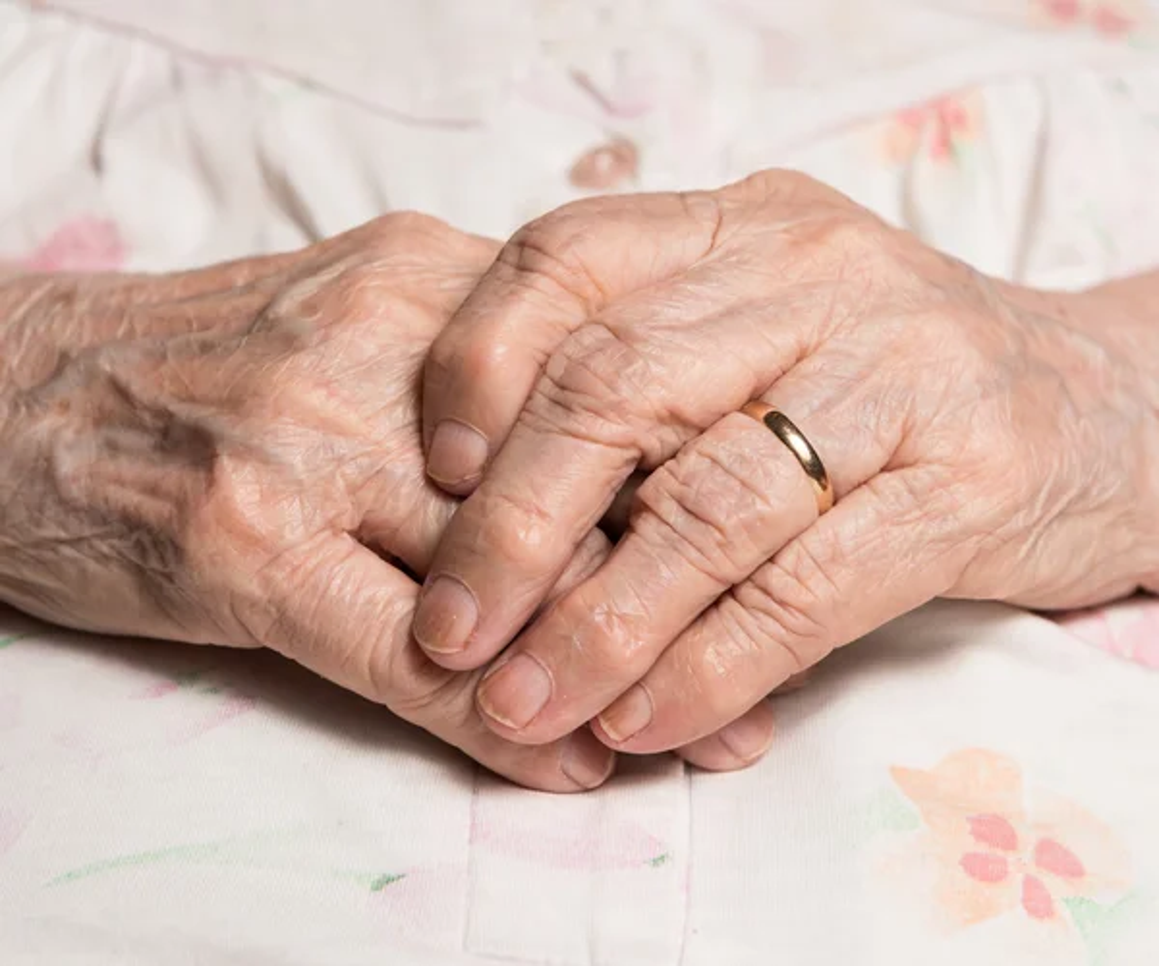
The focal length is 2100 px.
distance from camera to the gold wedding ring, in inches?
12.9
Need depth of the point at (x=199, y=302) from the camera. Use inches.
14.5
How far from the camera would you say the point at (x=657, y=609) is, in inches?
12.7
